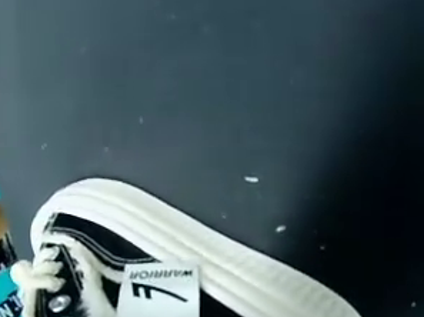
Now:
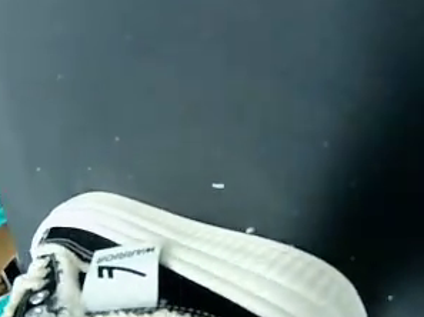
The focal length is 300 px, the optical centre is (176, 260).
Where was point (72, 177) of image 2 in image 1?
[83, 160]
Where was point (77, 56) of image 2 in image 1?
[113, 39]
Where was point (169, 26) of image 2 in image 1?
[231, 24]
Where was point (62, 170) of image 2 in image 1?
[75, 157]
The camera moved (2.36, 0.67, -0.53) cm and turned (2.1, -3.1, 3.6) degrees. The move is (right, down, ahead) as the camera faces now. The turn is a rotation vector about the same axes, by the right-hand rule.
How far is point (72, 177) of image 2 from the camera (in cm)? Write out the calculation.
In image 1: (83, 160)
Lens distortion: too large to triangulate
Depth by eye ≈ 22.4 cm
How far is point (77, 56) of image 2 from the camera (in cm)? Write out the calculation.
In image 1: (113, 39)
Lens distortion: too large to triangulate
Depth by eye ≈ 14.1 cm
